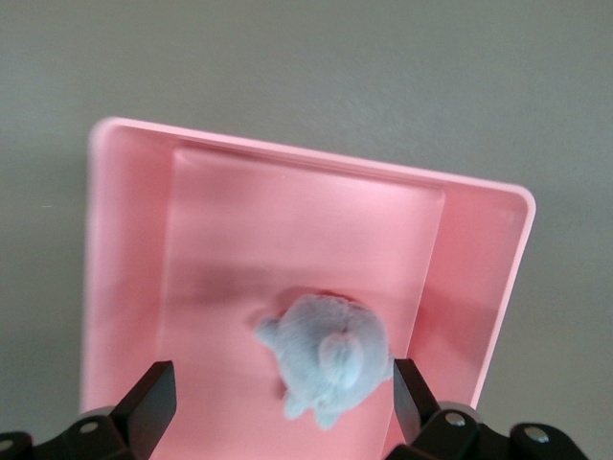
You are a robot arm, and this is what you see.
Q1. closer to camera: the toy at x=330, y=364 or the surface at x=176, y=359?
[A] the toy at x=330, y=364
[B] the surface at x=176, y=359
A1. [A] the toy at x=330, y=364

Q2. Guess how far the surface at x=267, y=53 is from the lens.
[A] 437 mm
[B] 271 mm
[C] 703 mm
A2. [B] 271 mm

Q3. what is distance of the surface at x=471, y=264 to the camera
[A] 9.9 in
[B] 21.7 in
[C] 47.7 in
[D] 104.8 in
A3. [A] 9.9 in

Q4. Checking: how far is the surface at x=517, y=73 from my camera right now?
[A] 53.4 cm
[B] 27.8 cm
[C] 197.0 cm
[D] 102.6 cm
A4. [B] 27.8 cm

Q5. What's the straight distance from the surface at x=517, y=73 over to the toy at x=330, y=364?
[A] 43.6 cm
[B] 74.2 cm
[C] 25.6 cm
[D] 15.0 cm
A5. [C] 25.6 cm

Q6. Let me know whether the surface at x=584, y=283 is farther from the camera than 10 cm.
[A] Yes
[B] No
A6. [A] Yes

